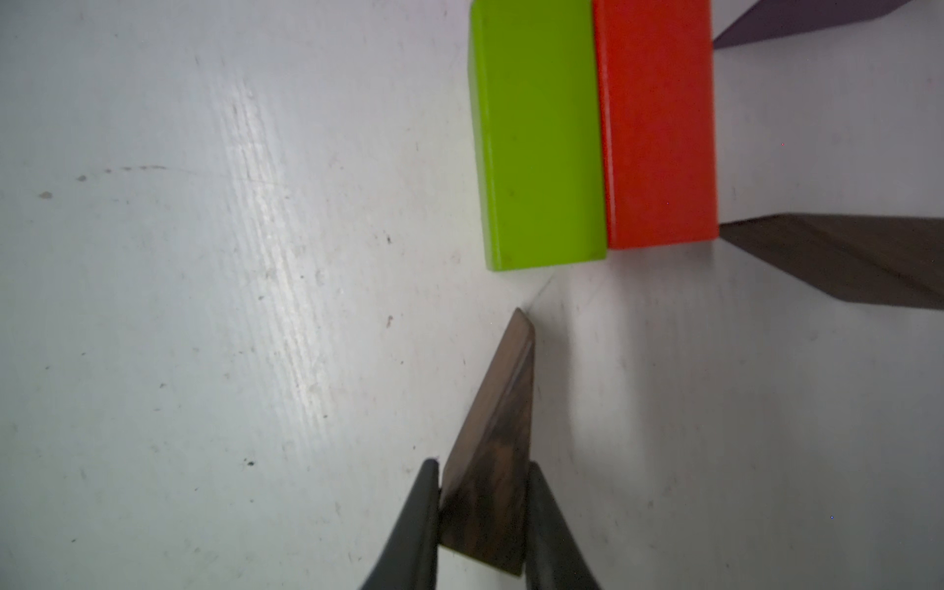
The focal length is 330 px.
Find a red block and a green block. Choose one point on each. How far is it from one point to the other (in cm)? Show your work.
Red block: at (654, 35), depth ≈ 8.5 cm
Green block: at (532, 58), depth ≈ 8.4 cm
Offset in the image plane ≈ 3.2 cm
Depth offset = 8.5 - 8.4 = 0.1 cm
Straight-line distance = √(offset in the image plane² + depth offset²) = √(3.2² + 0.1²) = 3.2 cm
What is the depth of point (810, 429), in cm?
12.6
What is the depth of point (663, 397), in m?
0.12
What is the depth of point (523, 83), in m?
0.09
